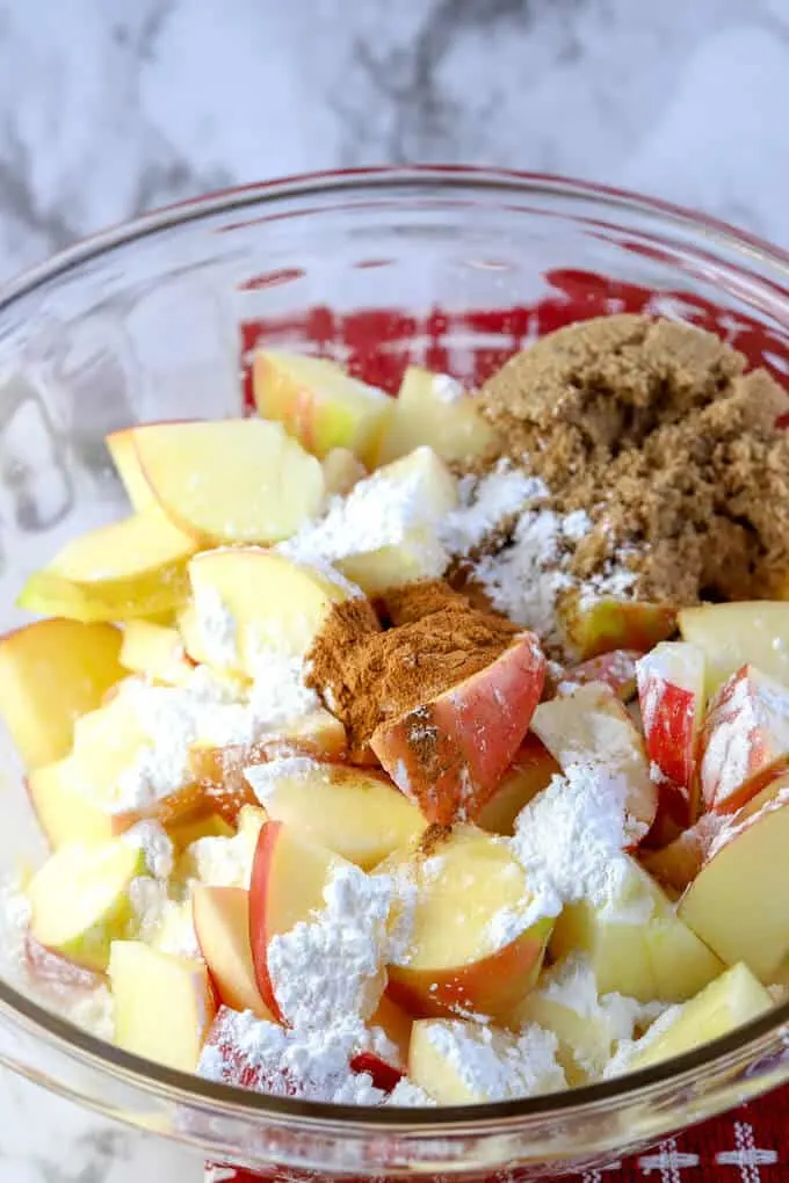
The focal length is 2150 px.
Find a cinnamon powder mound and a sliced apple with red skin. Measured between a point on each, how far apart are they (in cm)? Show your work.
Cinnamon powder mound: at (403, 654), depth ≈ 48.8 cm
Sliced apple with red skin: at (467, 930), depth ≈ 45.0 cm
Difference across the image ≈ 5.8 cm
Depth difference = 48.8 − 45.0 = 3.8 cm
Total distance = √(difference across the image² + depth difference²) = √(5.8² + 3.8²) = 6.9 cm
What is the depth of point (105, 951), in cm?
48.6
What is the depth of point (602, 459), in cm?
55.0
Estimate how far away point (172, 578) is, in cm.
53.9
